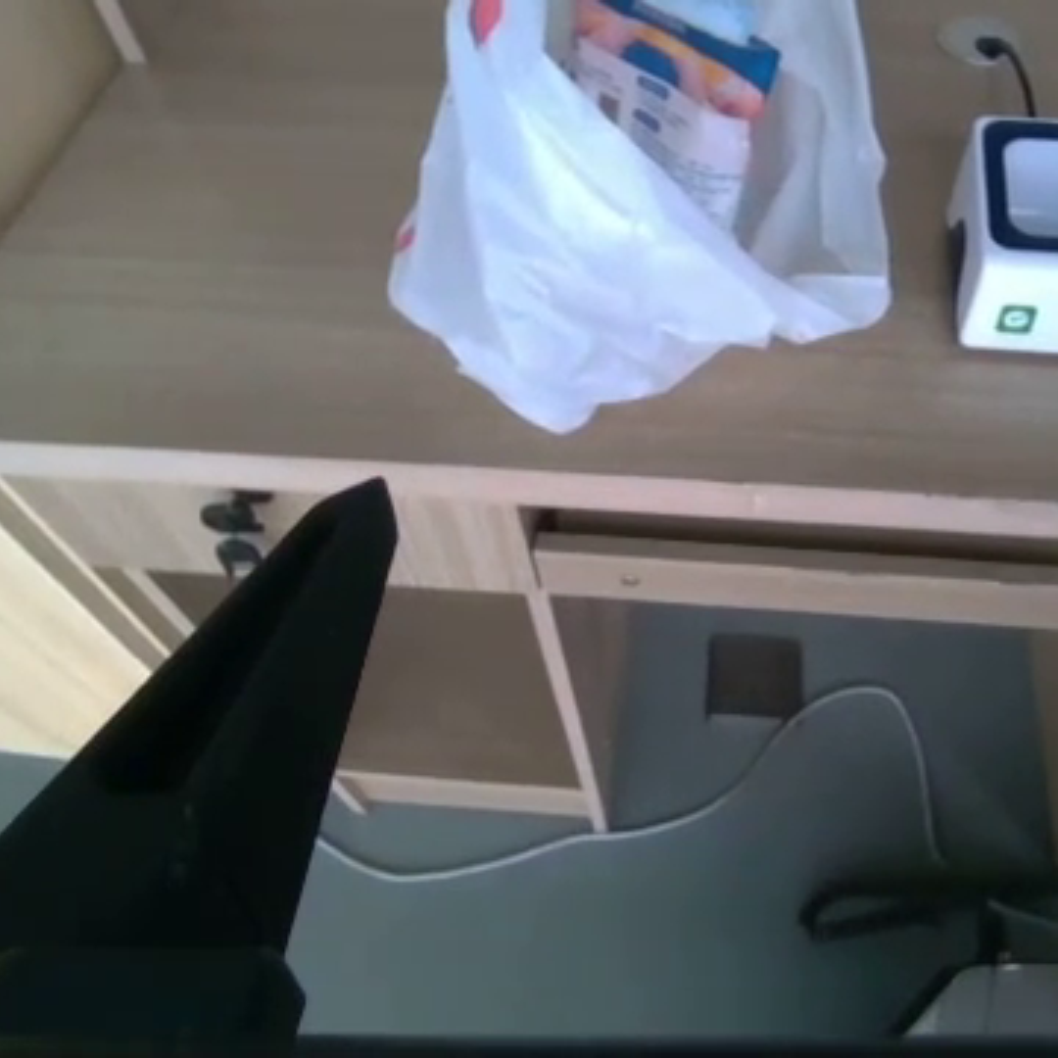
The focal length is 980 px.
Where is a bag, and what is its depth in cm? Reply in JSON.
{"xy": [568, 274], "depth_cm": 36.9}
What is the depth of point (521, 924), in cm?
103.1
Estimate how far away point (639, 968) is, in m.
1.005
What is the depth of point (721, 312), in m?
0.402
